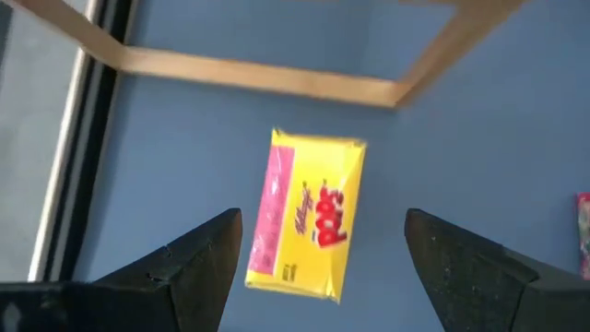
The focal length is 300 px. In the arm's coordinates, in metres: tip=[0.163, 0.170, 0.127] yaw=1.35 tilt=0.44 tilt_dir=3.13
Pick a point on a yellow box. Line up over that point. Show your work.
Yellow box: at (309, 217)
Spot straight below the gripper: (325, 218)
Error right in the image ≈ -0.006 m
Error up in the image ≈ 0.001 m
Image right, in the arm's axes = (cos(yaw), sin(yaw)) = (cos(1.35), sin(1.35)) = (0.219, 0.976)
Image up, in the arm's axes = (-sin(yaw), cos(yaw)) = (-0.976, 0.219)
Move = error right * image right + error up * image up = -0.006 * (0.219, 0.976) + 0.001 * (-0.976, 0.219) = (-0.002, -0.006) m
Target = tip + move = (0.163, 0.170) + (-0.002, -0.006) = (0.161, 0.164) m
Distance to move = sqrt((-0.002)^2 + (-0.006)^2) = 0.006 m
Lined up to begin with (within 0.02 m)? 0.006 < 0.02, so yes
